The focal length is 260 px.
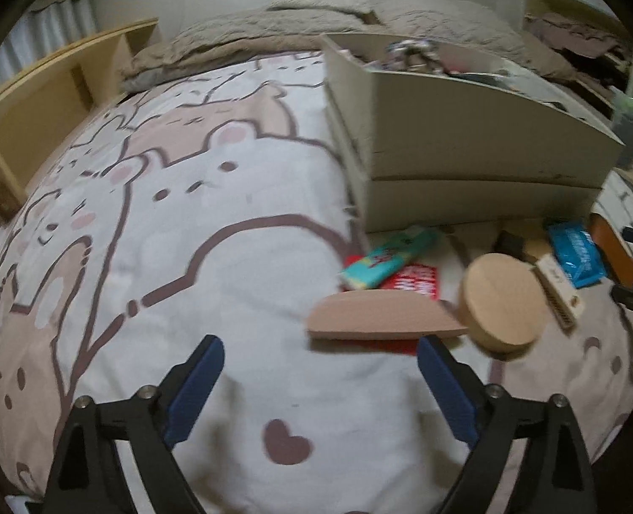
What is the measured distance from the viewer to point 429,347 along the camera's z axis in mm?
97

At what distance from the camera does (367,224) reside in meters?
0.184

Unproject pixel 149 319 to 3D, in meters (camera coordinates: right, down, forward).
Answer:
(-0.117, 0.043, 0.150)

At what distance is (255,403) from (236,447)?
28 mm

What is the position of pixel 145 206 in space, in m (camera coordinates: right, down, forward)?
(-0.182, -0.055, 0.228)

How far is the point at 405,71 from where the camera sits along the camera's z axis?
0.158 m

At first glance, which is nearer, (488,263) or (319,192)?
(488,263)

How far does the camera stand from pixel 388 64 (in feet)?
0.552

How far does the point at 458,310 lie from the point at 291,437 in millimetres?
122

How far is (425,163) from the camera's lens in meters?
0.144

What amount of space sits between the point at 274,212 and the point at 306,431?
162 millimetres

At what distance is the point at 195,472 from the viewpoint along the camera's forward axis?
0.091 metres

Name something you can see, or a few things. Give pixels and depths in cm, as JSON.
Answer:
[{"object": "cream box", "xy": [482, 146], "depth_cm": 13.1}, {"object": "bed", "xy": [174, 231], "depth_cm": 20.2}]

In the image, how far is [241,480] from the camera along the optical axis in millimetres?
91

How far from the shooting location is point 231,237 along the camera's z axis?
19.4cm

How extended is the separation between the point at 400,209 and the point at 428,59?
0.127 metres

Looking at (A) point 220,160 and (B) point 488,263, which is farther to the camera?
(A) point 220,160

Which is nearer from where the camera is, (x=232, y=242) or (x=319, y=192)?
(x=232, y=242)
